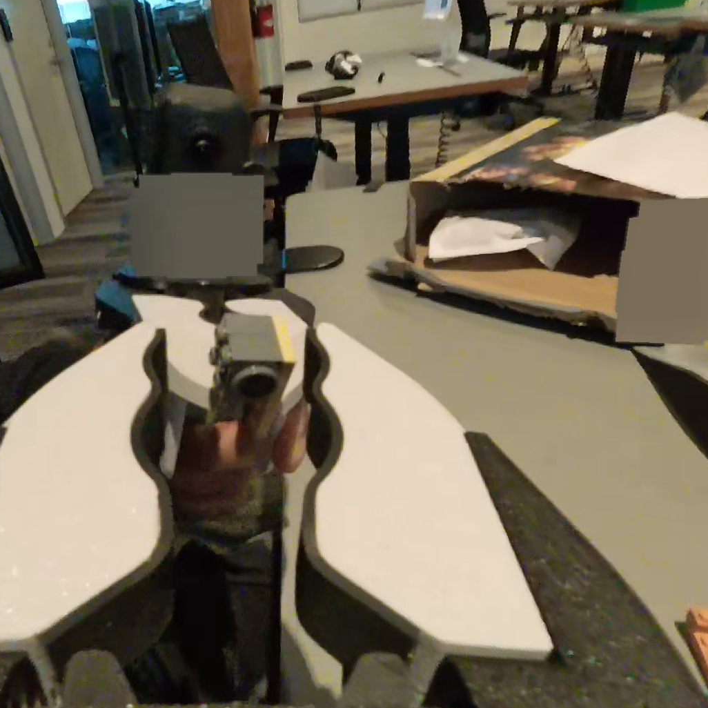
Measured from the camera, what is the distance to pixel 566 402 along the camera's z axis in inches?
16.03

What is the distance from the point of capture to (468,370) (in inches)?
17.30

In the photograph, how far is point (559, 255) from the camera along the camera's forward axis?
575mm

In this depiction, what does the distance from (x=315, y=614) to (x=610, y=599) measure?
3.6cm

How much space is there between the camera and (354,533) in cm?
7.7

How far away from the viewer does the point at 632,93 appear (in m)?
5.008

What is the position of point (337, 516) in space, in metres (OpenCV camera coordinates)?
(-0.003, 0.023, 0.079)

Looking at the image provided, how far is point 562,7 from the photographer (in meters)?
4.346

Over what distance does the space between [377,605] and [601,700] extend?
0.078 feet

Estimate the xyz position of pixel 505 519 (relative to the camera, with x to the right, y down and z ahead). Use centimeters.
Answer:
(2.0, 2.4, 8.4)

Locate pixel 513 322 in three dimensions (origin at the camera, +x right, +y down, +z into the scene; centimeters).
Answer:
(12.3, -2.4, 49.9)

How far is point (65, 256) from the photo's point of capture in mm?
2871

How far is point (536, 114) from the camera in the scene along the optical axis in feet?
15.241

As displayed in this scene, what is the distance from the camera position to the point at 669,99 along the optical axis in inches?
155.20
